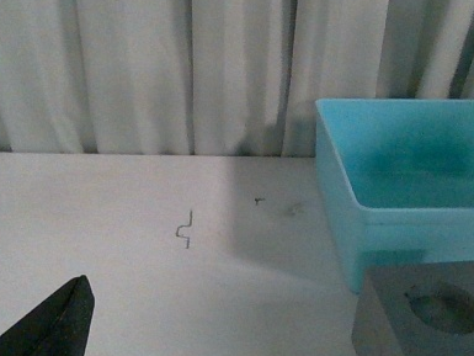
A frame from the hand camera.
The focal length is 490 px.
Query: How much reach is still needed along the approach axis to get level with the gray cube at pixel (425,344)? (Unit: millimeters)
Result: 138
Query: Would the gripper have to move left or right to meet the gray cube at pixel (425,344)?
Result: right
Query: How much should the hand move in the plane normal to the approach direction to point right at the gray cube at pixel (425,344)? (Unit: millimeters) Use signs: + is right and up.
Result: (110, -176)
